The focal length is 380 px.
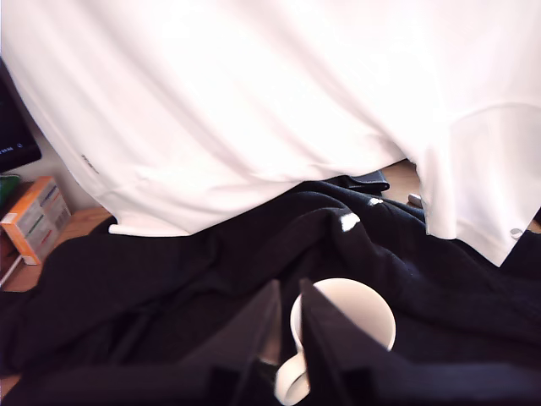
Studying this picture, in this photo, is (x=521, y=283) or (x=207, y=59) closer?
(x=207, y=59)

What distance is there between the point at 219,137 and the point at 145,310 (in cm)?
19.7

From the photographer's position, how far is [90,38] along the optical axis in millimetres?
311

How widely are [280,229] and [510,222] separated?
0.795 ft

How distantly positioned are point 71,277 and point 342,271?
28.0 cm

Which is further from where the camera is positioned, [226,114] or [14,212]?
[14,212]

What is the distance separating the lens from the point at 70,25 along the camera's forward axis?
30.8 cm

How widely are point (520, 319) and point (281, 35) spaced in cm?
34.6

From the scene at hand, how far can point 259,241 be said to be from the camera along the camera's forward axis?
0.43 metres

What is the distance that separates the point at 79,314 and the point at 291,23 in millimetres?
327

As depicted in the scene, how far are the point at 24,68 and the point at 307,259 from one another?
12.68 inches

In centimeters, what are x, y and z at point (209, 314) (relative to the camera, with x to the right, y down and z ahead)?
(-6.8, 11.9, 40.4)

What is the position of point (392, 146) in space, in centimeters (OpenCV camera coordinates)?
(11.1, -5.1, 35.7)

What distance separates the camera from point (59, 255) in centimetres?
39.4

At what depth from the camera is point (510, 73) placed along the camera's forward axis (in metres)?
0.34

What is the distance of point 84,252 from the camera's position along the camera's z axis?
0.40 metres

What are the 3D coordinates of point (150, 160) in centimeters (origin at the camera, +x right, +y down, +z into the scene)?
(-11.8, -4.0, 37.0)

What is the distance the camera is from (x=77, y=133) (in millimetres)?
365

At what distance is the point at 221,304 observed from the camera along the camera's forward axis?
16.19 inches

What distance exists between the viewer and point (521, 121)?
366mm

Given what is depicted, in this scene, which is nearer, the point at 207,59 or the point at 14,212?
the point at 207,59
